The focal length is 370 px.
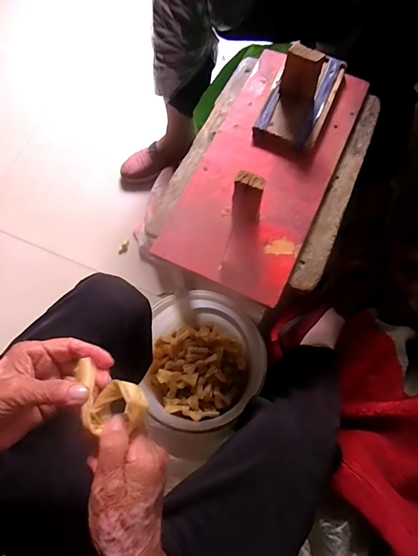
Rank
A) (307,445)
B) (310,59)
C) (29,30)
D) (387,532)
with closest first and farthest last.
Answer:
(307,445) < (310,59) < (387,532) < (29,30)

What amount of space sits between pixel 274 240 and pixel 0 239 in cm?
82.3

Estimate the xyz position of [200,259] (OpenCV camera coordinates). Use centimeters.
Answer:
(-1.1, -2.3, 46.0)

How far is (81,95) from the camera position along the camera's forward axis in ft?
5.211

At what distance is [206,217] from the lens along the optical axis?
18.94 inches

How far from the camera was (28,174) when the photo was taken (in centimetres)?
103.8

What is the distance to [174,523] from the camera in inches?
14.89

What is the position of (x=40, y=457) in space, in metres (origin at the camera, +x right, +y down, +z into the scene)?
(-0.181, 0.194, 0.401)

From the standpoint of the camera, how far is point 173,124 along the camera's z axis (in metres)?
0.908

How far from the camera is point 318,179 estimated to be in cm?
49.1

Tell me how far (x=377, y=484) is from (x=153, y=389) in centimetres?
42.7

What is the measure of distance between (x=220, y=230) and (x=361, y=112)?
0.924ft

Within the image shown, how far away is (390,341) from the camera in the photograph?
27.58 inches

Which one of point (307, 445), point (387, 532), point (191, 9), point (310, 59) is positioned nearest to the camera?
point (307, 445)

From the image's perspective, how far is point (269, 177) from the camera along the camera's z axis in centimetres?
49.3

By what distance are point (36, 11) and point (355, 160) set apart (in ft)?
4.871

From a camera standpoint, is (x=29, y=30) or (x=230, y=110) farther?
(x=29, y=30)

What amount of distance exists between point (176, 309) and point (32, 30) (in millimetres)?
1349

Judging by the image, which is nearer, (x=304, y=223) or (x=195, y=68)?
(x=304, y=223)

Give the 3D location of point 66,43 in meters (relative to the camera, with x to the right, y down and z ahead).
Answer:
(-0.569, -0.940, 1.492)

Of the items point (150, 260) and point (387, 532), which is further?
point (150, 260)

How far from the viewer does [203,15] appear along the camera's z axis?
693 millimetres

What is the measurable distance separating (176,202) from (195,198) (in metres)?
0.025
